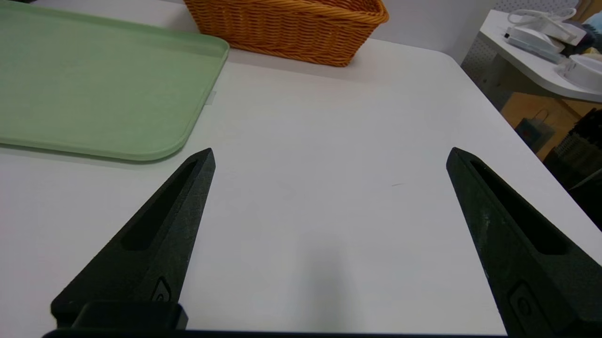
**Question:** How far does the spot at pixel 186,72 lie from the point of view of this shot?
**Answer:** 14.7 in.

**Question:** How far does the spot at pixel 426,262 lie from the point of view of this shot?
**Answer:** 9.1 in.

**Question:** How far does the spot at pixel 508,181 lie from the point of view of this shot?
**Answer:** 12.7 in.

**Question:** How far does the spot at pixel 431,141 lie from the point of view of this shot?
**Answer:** 14.0 in.

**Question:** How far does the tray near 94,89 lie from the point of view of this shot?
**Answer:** 12.4 in.

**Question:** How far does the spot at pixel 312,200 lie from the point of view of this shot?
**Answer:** 10.1 in.

